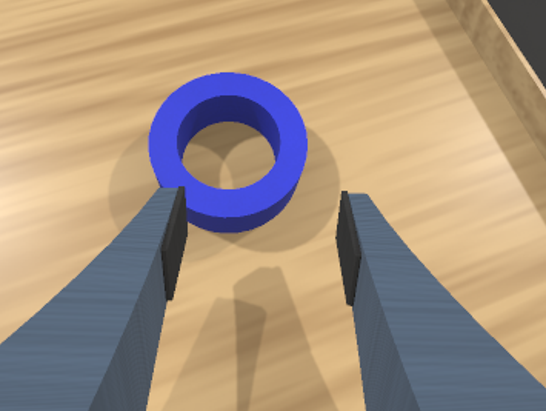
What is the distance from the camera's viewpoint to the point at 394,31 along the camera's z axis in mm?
192

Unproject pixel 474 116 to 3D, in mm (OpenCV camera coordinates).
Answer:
(75, -34, 183)

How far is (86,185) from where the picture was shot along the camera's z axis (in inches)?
6.41

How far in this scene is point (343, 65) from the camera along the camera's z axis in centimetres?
18.5

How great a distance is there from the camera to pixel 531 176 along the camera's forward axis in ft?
0.582

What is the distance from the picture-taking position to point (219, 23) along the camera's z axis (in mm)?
186

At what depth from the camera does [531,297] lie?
0.539 ft

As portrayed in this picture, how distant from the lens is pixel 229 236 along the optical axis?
162 mm

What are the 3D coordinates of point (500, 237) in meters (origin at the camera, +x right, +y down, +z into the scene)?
(0.077, 0.010, 0.169)

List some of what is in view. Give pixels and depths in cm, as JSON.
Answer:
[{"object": "tray", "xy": [34, 157], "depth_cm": 16.4}]

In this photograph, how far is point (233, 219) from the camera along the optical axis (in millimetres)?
146
